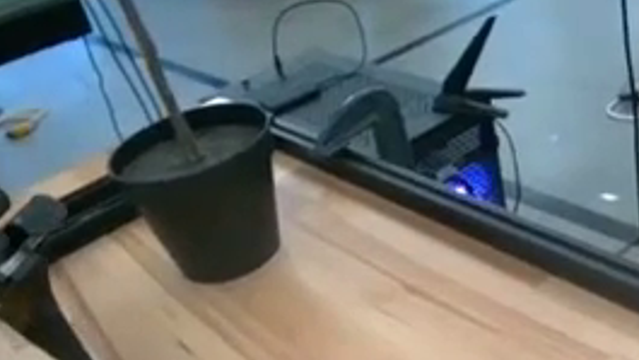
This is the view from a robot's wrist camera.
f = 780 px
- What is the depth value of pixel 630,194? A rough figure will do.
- 2069 millimeters
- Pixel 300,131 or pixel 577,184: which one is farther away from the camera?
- pixel 577,184
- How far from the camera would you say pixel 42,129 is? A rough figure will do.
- 3478 millimeters
